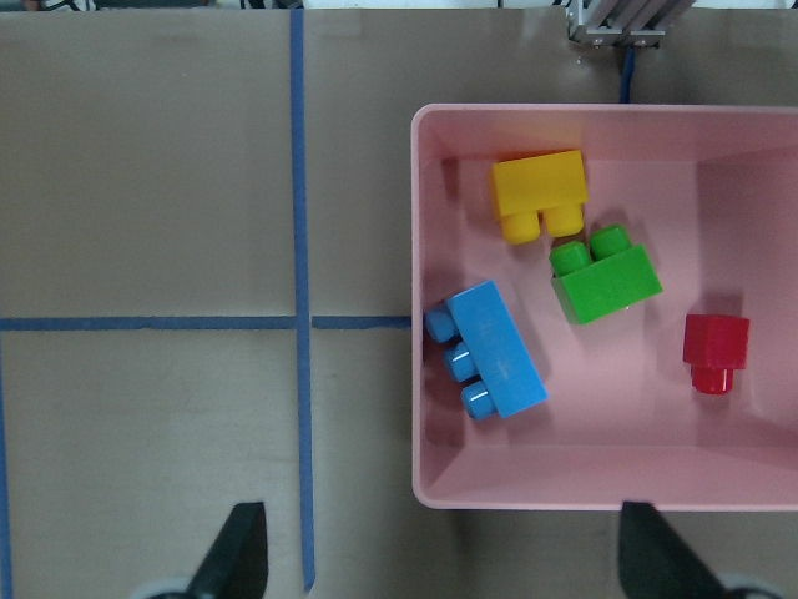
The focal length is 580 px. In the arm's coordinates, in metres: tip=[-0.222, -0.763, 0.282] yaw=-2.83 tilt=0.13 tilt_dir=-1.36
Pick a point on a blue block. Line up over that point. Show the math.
Blue block: at (493, 351)
Spot straight below the gripper: (422, 401)
Offset right in the picture ≈ 0.053 m
Offset up in the picture ≈ 0.025 m
Picture right, in the arm's axes = (cos(yaw), sin(yaw)) = (cos(-2.83), sin(-2.83)) = (-0.952, -0.307)
Picture up, in the arm's axes = (-sin(yaw), cos(yaw)) = (0.307, -0.952)
Move = offset right * picture right + offset up * picture up = 0.053 * (-0.952, -0.307) + 0.025 * (0.307, -0.952) = (-0.043, -0.040) m
Goal = tip + move = (-0.222, -0.763) + (-0.043, -0.040) = (-0.265, -0.803) m
Length of the move = sqrt((-0.043)^2 + (-0.040)^2) = 0.059 m
Lined up before the move (within 0.02 m)? 0.059 >= 0.02, so no
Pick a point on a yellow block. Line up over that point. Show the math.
Yellow block: at (539, 190)
Spot straight below the gripper: (422, 401)
Offset right in the picture ≈ 0.086 m
Offset up in the picture ≈ 0.137 m
Picture right, in the arm's axes = (cos(yaw), sin(yaw)) = (cos(-2.83), sin(-2.83)) = (-0.952, -0.307)
Picture up, in the arm's axes = (-sin(yaw), cos(yaw)) = (0.307, -0.952)
Move = offset right * picture right + offset up * picture up = 0.086 * (-0.952, -0.307) + 0.137 * (0.307, -0.952) = (-0.040, -0.157) m
Goal = tip + move = (-0.222, -0.763) + (-0.040, -0.157) = (-0.262, -0.920) m
Length of the move = sqrt((-0.040)^2 + (-0.157)^2) = 0.162 m
Lined up before the move (within 0.02 m)? 0.162 >= 0.02, so no
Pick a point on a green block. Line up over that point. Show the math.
Green block: at (607, 281)
Spot straight below the gripper: (422, 401)
Offset right in the picture ≈ 0.134 m
Offset up in the picture ≈ 0.073 m
Picture right, in the arm's axes = (cos(yaw), sin(yaw)) = (cos(-2.83), sin(-2.83)) = (-0.952, -0.307)
Picture up, in the arm's axes = (-sin(yaw), cos(yaw)) = (0.307, -0.952)
Move = offset right * picture right + offset up * picture up = 0.134 * (-0.952, -0.307) + 0.073 * (0.307, -0.952) = (-0.105, -0.111) m
Goal = tip + move = (-0.222, -0.763) + (-0.105, -0.111) = (-0.327, -0.874) m
Length of the move = sqrt((-0.105)^2 + (-0.111)^2) = 0.153 m
Lined up before the move (within 0.02 m)? 0.153 >= 0.02, so no
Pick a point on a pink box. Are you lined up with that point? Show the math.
Pink box: at (624, 399)
Spot straight below the gripper: (422, 401)
Offset right in the picture ≈ 0.158 m
Offset up in the picture ≈ -0.017 m
Picture right, in the arm's axes = (cos(yaw), sin(yaw)) = (cos(-2.83), sin(-2.83)) = (-0.952, -0.307)
Picture up, in the arm's axes = (-sin(yaw), cos(yaw)) = (0.307, -0.952)
Move = offset right * picture right + offset up * picture up = 0.158 * (-0.952, -0.307) + (-0.017) * (0.307, -0.952) = (-0.156, -0.032) m
Goal = tip + move = (-0.222, -0.763) + (-0.156, -0.032) = (-0.378, -0.795) m
Length of the move = sqrt((-0.156)^2 + (-0.032)^2) = 0.159 m
Lined up (within 0.02 m)? 0.159 >= 0.02, so no
